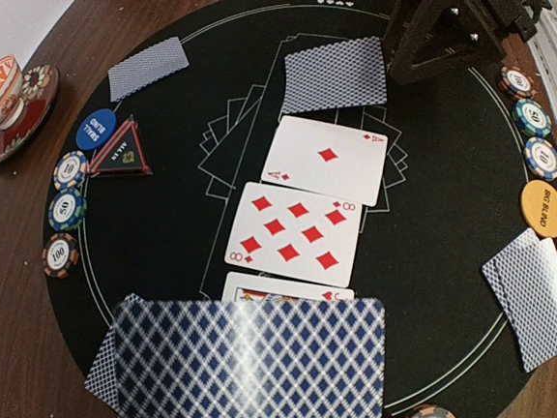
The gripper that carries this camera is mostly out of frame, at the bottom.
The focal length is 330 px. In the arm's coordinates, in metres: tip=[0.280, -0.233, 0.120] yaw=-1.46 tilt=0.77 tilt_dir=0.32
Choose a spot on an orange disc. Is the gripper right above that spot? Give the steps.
Orange disc: pixel (539, 198)
Spot straight below the gripper: (259, 410)
Gap right in the picture ≈ 0.204 m
Gap up in the picture ≈ 0.113 m
Picture right, in the arm's axes = (cos(yaw), sin(yaw)) = (cos(-1.46), sin(-1.46)) = (0.111, -0.994)
Picture up, in the arm's axes = (-sin(yaw), cos(yaw)) = (0.994, 0.111)
Move = gap right × picture right + gap up × picture up = 0.204 × (0.111, -0.994) + 0.113 × (0.994, 0.111) = (0.135, -0.190) m
Target = tip + move = (0.280, -0.233) + (0.135, -0.190) = (0.415, -0.423) m
Distance to move = √(0.135² + (-0.190)²) = 0.233 m
Lined up (within 0.02 m)? 0.233 ≥ 0.02, so no
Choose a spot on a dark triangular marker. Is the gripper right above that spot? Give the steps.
Dark triangular marker: pixel (122, 155)
Spot straight below the gripper: (259, 410)
Gap right in the picture ≈ -0.140 m
Gap up in the picture ≈ 0.175 m
Picture right, in the arm's axes = (cos(yaw), sin(yaw)) = (cos(-1.46), sin(-1.46)) = (0.111, -0.994)
Picture up, in the arm's axes = (-sin(yaw), cos(yaw)) = (0.994, 0.111)
Move = gap right × picture right + gap up × picture up = -0.140 × (0.111, -0.994) + 0.175 × (0.994, 0.111) = (0.158, 0.159) m
Target = tip + move = (0.280, -0.233) + (0.158, 0.159) = (0.438, -0.074) m
Distance to move = √(0.158² + 0.159²) = 0.224 m
Lined up (within 0.02 m)? 0.224 ≥ 0.02, so no
